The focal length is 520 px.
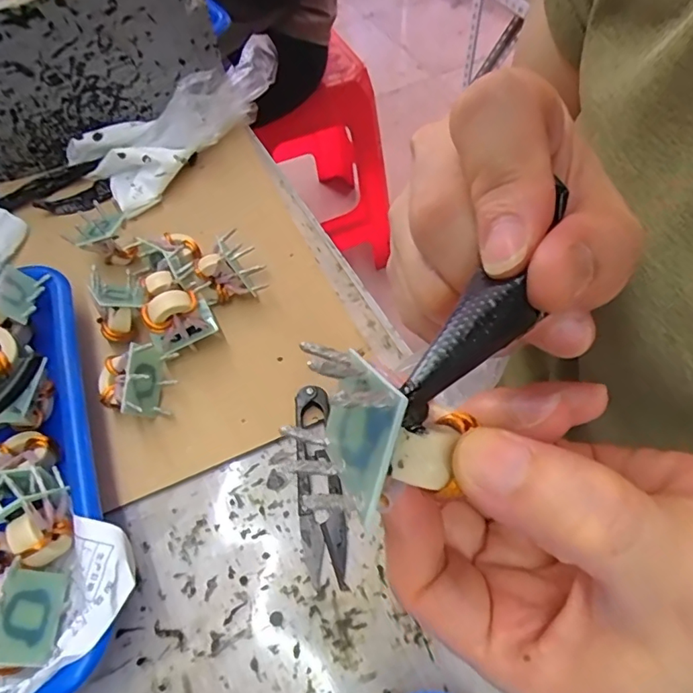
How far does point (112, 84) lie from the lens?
15.63 inches

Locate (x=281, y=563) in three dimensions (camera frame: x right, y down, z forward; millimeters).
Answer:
(-32, 108, 260)

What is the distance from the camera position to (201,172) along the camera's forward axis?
0.42 m

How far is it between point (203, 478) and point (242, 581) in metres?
0.06

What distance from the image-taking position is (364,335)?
0.33m

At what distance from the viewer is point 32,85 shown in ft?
1.23

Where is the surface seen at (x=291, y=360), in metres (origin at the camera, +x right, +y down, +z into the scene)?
(-0.034, 0.008, 0.322)

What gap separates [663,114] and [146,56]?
0.36m

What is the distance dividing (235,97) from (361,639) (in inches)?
15.33

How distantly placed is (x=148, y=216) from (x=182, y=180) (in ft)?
0.14

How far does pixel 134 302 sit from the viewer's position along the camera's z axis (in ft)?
1.05

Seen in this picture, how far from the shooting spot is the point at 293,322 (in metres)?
0.34

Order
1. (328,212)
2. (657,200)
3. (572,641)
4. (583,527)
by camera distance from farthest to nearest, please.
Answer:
(328,212) > (657,200) > (572,641) > (583,527)

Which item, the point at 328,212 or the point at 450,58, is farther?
the point at 450,58

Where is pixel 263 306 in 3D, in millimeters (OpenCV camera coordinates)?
(-55, -26, 345)

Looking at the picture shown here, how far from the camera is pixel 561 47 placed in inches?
9.29

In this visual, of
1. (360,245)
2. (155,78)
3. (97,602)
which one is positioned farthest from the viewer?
(360,245)

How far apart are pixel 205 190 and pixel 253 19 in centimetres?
40.2

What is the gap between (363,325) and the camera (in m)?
0.34

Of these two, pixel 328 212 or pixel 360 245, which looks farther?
pixel 328 212

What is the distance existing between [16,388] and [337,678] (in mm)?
206

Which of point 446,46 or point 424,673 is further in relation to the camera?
point 446,46

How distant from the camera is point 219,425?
298mm
